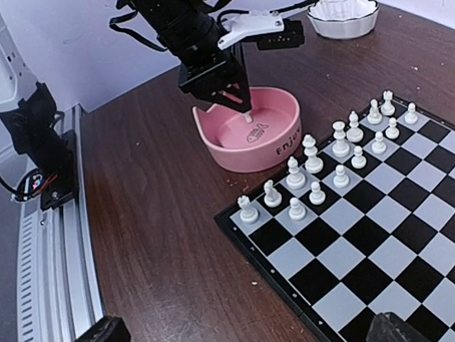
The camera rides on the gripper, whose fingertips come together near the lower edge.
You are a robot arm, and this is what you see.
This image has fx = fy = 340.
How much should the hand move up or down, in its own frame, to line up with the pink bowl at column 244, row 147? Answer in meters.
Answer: Down by 0.062m.
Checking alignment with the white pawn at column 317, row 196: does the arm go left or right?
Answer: Right.
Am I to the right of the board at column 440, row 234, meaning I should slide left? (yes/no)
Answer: No.
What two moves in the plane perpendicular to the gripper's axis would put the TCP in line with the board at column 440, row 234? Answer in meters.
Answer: Right by 0.172m, down by 0.082m.
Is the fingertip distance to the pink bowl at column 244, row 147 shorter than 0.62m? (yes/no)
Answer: Yes.
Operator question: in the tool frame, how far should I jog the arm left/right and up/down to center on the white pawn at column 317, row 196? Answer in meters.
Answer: Right by 0.070m, down by 0.081m.
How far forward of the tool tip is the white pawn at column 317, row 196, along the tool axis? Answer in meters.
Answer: 0.222m.
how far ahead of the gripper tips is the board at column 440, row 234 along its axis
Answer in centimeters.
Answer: 15.0cm.
